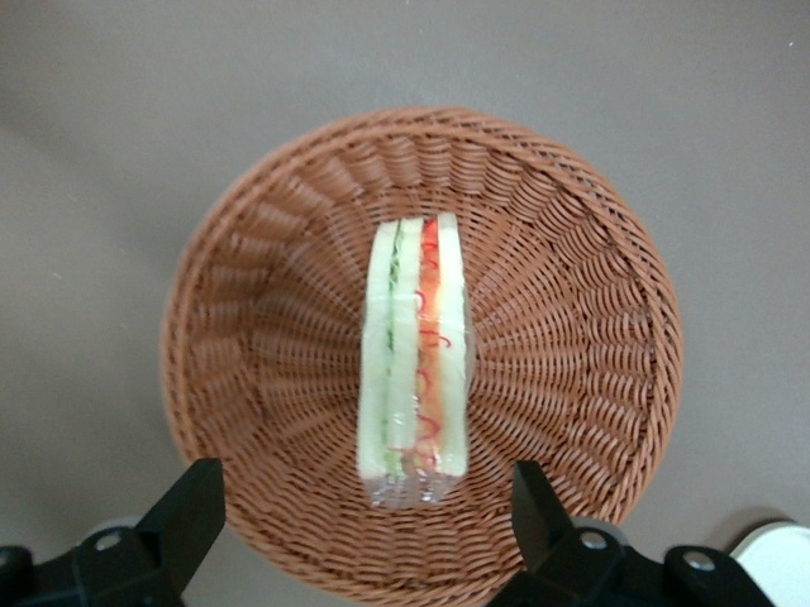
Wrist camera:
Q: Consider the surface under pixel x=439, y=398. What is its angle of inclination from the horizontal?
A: about 34 degrees
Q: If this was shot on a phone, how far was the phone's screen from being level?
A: about 8 degrees
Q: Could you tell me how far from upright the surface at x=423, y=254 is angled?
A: about 45 degrees
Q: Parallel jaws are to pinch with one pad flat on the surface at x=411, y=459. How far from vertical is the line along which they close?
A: about 15 degrees
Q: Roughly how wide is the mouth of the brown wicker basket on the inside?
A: about 10.6 inches
